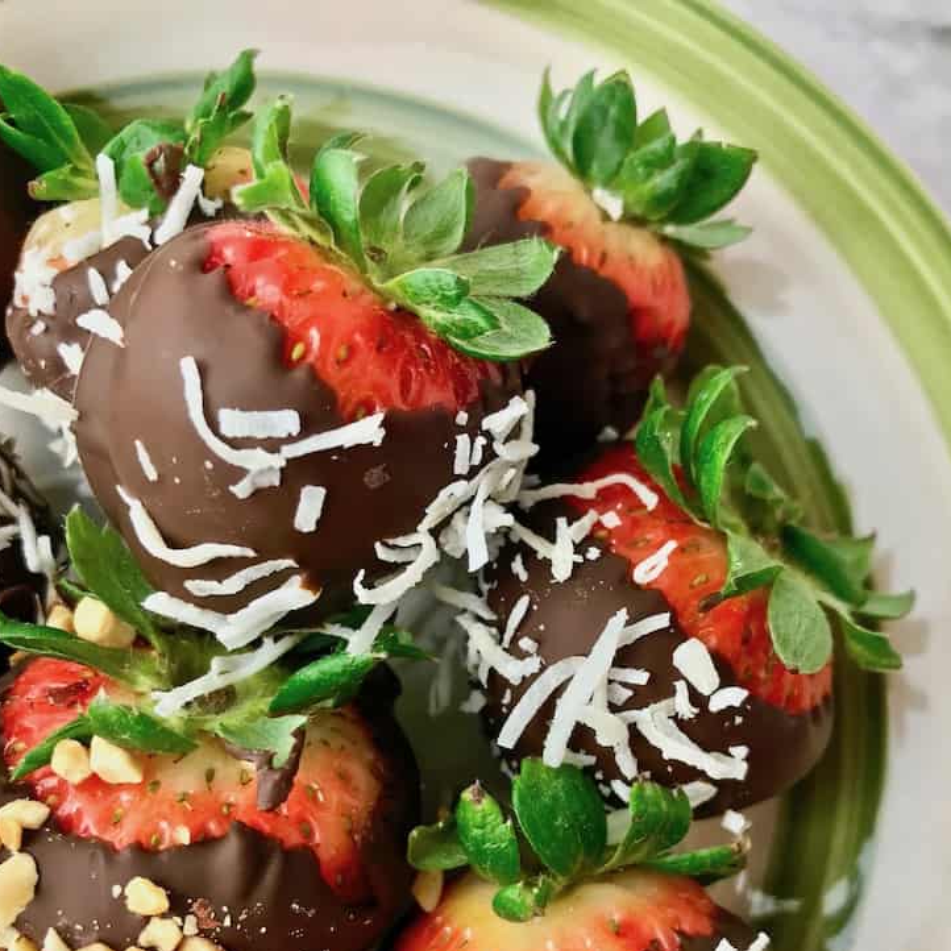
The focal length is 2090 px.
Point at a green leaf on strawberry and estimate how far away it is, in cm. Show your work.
Location: (561, 839)
Edges: (410, 842), (742, 842)
Apparent span = 742 - 410 = 332 px
Physical span: about 2.9 cm
Depth = focal length * physical span / apparent span = 2090 * 2.9 / 332 = 18.3 cm
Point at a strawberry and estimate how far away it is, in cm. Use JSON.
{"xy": [187, 817], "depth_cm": 17.9}
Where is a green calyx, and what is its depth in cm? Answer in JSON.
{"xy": [181, 664], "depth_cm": 18.4}
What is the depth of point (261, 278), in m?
0.165
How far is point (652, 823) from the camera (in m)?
0.181
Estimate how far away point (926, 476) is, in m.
0.211
